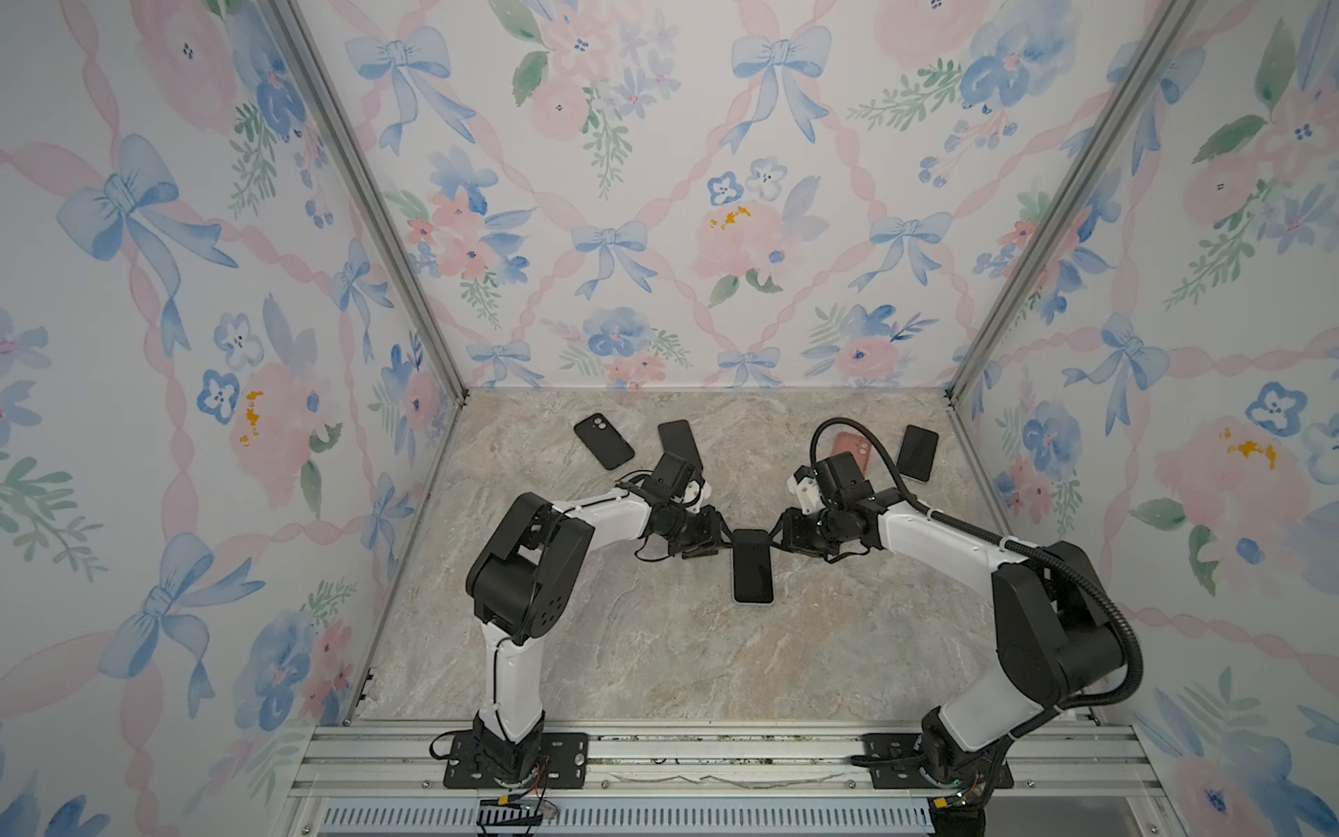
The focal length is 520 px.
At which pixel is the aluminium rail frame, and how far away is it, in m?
(644, 779), 0.746 m
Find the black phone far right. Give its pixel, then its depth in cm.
(915, 456), 111.5 cm
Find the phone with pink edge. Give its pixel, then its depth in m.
(671, 434), 1.156 m
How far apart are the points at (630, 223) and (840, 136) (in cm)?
38.2
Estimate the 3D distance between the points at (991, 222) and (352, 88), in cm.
108.3
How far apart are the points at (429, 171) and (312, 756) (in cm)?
93.6
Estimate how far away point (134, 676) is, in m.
0.51
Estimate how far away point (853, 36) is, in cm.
75.3
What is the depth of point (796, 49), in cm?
76.3
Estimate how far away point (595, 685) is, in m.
0.83
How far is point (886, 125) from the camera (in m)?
0.84
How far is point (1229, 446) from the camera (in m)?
0.64
